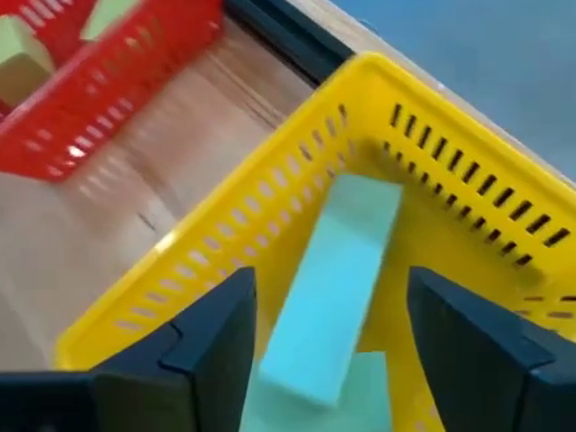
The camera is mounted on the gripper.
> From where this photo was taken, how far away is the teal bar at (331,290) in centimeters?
approximately 16.0 cm
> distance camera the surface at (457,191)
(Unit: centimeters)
approximately 16.4 cm
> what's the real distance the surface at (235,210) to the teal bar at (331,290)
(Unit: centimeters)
approximately 4.7 cm
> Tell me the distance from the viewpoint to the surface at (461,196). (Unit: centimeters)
approximately 16.4 cm
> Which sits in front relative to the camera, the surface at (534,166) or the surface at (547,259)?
the surface at (534,166)
